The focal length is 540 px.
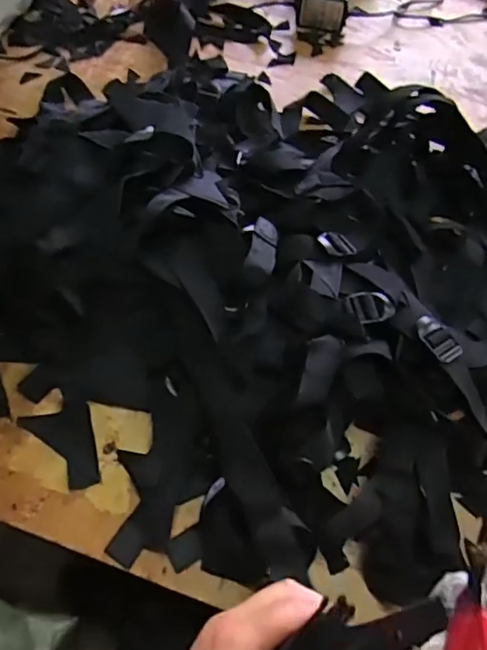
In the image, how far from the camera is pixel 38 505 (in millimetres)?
456

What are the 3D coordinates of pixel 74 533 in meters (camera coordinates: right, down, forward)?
(-0.137, 0.168, 0.444)

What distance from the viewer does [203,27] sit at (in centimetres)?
73.8

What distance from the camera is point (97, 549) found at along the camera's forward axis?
1.439ft

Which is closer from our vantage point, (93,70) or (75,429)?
(75,429)

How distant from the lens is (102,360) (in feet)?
1.634

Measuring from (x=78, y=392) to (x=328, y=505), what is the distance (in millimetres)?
238

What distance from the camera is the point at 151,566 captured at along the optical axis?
436 mm

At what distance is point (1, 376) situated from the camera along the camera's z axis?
506 mm

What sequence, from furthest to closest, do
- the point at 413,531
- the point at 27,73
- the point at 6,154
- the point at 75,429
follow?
the point at 27,73
the point at 6,154
the point at 75,429
the point at 413,531

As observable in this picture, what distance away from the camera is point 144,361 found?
0.498 meters

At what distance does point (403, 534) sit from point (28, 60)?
0.729 meters

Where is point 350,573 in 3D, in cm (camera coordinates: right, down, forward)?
(8.6, 20.0, 44.3)

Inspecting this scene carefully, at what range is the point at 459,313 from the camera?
0.508 metres

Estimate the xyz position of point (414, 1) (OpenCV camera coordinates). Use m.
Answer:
(0.257, -0.485, 0.801)

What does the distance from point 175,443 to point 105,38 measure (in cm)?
58.8

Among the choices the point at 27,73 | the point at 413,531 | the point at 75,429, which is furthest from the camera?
the point at 27,73

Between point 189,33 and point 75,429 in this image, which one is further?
point 189,33

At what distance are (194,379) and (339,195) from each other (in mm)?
230

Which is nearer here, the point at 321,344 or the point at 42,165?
the point at 321,344

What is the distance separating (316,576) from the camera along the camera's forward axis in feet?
1.450

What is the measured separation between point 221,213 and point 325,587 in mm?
327

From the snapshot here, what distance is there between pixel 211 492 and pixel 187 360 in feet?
0.366
